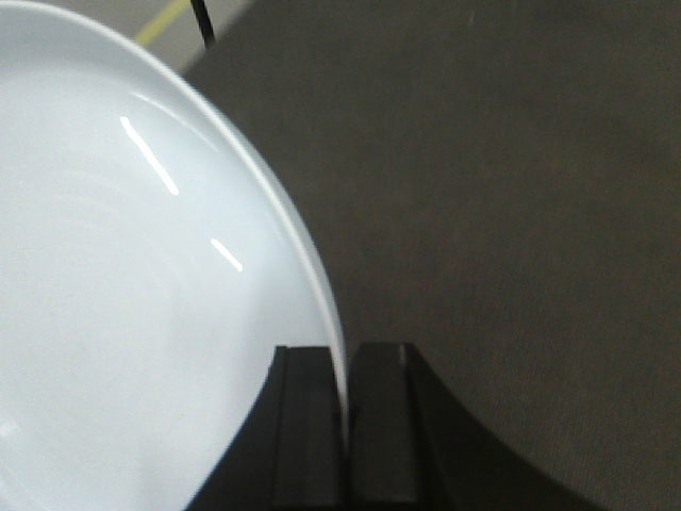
From the camera's viewpoint, is the spot at (509, 225) closer in than the spot at (130, 94)? Return a boolean. False
How much distance separates the camera from the spot at (120, 411) (cm)? Reply in plain English. The range from the camera to the spot at (120, 411) is 16.0 cm.
farther from camera: the spot at (295, 162) than the spot at (252, 397)? Return a boolean. True
please estimate depth for the spot at (642, 285)
(Unit: cm) Reply in plain English. Along the camera's viewing axis, the spot at (642, 285) is 43.2 cm out.
At what distance from the camera does the spot at (96, 424) appear (cm)? Reply in plain English. The distance from the camera to the spot at (96, 424) is 16.3 cm.
